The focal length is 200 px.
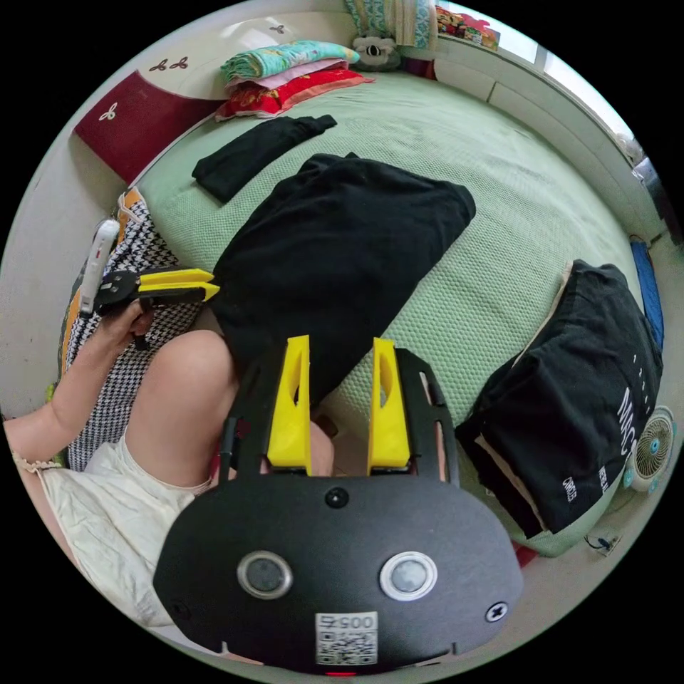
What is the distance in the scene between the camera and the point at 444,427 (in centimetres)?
6.9

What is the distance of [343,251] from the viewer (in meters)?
0.21

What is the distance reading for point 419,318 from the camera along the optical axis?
0.22 meters

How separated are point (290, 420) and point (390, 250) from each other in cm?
21.1

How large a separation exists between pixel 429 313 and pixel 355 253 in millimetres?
110

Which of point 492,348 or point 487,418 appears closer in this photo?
point 487,418

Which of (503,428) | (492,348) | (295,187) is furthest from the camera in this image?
(295,187)

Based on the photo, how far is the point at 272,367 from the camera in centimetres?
9.3

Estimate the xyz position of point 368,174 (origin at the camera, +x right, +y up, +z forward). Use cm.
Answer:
(3.7, 25.3, 22.6)

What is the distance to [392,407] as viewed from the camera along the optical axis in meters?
0.08

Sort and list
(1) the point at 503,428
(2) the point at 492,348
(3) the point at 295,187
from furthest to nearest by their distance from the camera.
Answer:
(3) the point at 295,187 > (2) the point at 492,348 > (1) the point at 503,428

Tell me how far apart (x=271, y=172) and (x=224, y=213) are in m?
0.12

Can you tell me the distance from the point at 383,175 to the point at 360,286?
0.18 metres

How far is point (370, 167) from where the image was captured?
22.3cm

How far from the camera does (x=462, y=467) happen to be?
192mm

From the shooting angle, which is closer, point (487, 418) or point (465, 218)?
point (487, 418)

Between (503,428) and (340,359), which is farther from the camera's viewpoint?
(340,359)

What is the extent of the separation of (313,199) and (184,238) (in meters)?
0.29

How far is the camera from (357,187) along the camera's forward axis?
22.8cm

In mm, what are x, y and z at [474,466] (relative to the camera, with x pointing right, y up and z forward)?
(145, -131, 167)

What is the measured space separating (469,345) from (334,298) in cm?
16.6

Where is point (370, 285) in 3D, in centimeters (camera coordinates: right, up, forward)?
(2.9, 6.7, 21.1)

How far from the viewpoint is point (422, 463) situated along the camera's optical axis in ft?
0.19
